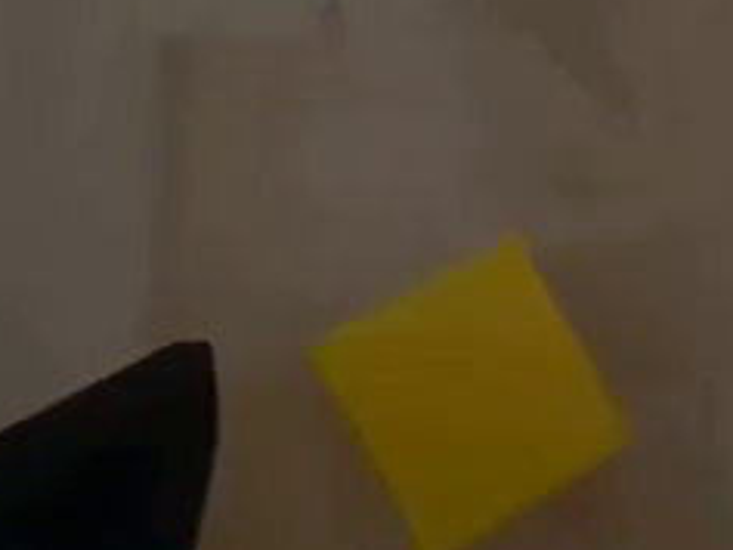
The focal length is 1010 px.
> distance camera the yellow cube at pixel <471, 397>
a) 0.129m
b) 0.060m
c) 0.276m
a
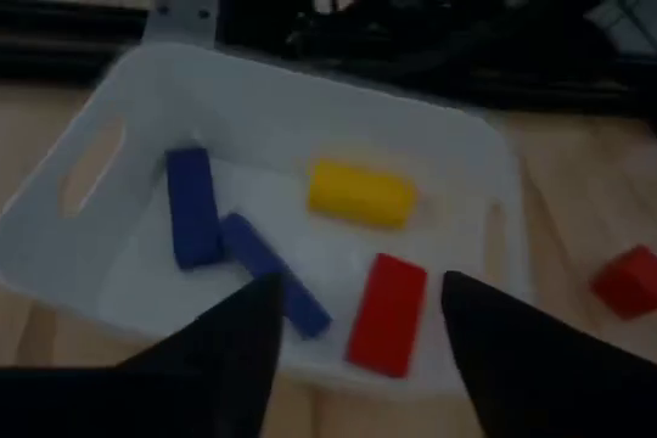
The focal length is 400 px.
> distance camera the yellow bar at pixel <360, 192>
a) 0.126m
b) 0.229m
b
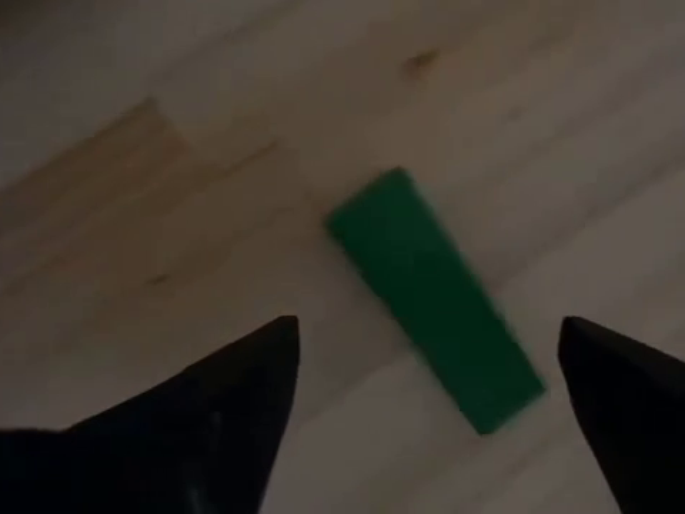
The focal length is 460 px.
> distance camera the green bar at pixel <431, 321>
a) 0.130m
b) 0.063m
a
